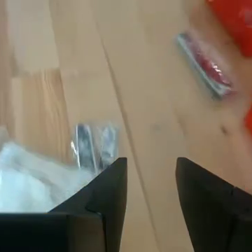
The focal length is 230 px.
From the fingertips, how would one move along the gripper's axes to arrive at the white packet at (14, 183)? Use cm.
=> left by 9.6 centimeters, then down by 3.6 centimeters, then forward by 4.0 centimeters
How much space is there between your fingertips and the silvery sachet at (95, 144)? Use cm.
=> around 8.1 centimeters
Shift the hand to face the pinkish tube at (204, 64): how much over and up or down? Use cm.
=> right by 5.3 centimeters, then up by 4.0 centimeters
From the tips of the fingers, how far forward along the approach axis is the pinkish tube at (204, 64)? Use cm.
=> around 11.4 centimeters
